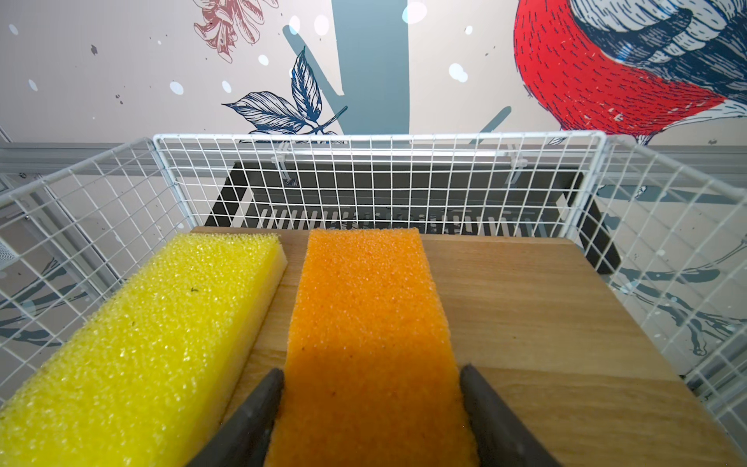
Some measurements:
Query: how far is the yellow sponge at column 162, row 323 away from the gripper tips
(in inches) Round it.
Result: Approximately 4 inches
